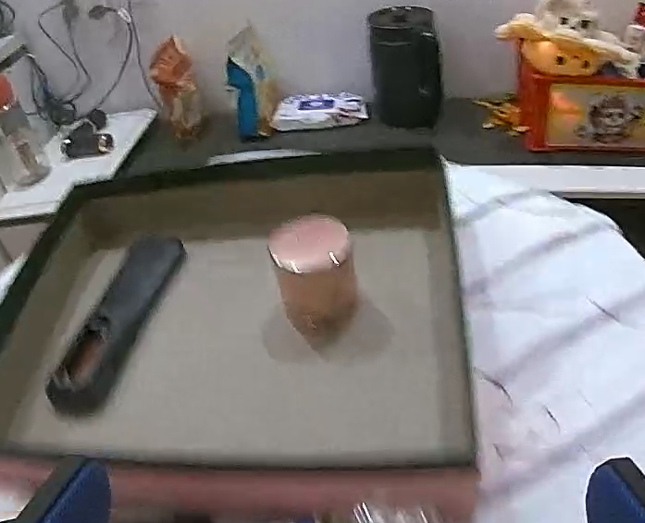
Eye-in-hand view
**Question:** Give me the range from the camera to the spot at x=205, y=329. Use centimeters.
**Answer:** That's 35.0 cm.

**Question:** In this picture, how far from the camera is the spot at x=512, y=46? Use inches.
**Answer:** 43.5 in or so.

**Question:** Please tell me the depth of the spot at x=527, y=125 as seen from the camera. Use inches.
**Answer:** About 40.6 in from the camera.

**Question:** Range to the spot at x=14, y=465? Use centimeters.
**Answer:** Its depth is about 24.4 cm.

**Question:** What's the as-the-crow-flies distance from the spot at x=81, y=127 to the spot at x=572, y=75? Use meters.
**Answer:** Estimated: 1.030 m.

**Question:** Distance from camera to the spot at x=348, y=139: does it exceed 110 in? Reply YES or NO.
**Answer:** NO

